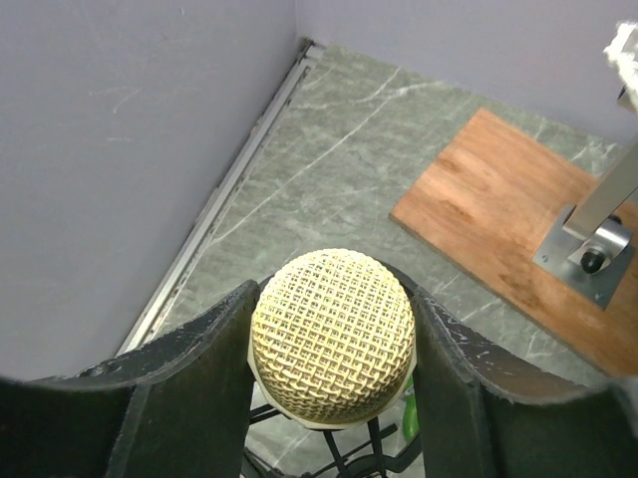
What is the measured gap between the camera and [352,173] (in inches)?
22.20

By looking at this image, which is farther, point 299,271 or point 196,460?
point 299,271

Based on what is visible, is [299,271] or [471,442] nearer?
[471,442]

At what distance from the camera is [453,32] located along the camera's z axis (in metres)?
0.559

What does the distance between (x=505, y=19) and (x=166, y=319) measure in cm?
53.8

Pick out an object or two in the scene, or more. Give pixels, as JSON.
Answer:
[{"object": "black tripod stand", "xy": [358, 461]}]

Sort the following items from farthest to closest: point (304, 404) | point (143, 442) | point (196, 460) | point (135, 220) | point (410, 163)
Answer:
point (410, 163)
point (135, 220)
point (304, 404)
point (196, 460)
point (143, 442)

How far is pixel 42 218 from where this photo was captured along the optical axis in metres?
0.345

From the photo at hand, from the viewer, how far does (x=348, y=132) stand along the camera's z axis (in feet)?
1.938

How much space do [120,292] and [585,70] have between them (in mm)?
613

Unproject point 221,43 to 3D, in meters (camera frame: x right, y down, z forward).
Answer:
(-0.106, -0.215, 0.483)

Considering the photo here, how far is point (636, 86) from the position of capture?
0.963 feet

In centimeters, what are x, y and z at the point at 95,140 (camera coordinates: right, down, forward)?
(-18.0, -8.0, 36.5)

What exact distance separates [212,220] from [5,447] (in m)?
0.518

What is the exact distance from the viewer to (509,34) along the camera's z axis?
0.525 meters

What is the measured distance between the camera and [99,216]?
403mm

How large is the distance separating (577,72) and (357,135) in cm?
29.6

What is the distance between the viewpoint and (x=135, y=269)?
1.587 ft
